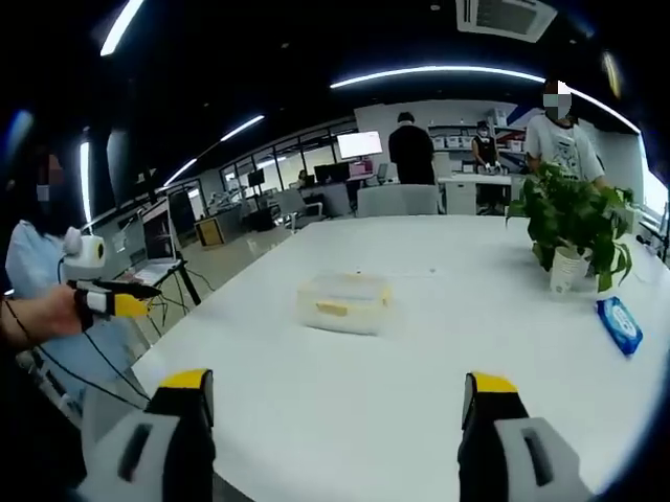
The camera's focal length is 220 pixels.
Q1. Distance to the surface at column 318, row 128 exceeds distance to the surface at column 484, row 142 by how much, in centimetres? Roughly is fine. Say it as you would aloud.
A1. Two hundred one centimetres.

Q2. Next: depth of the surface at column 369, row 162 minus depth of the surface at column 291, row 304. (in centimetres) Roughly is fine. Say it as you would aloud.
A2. Two hundred forty centimetres.

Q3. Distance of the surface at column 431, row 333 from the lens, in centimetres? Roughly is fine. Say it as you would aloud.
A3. Thirty-seven centimetres.

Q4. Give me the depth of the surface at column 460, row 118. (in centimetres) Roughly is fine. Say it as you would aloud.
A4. Three hundred fifty-two centimetres.

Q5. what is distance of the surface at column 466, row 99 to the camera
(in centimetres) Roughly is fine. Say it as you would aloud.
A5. Three hundred twenty-one centimetres.

